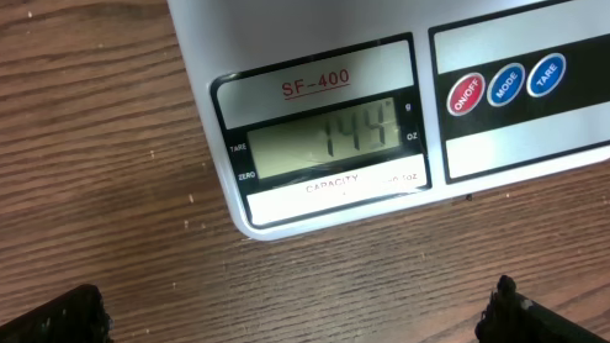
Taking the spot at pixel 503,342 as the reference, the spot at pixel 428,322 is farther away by 0.083 m.
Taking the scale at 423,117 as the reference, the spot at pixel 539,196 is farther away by 0.027 m.
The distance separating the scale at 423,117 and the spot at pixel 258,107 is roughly 0.057 m.
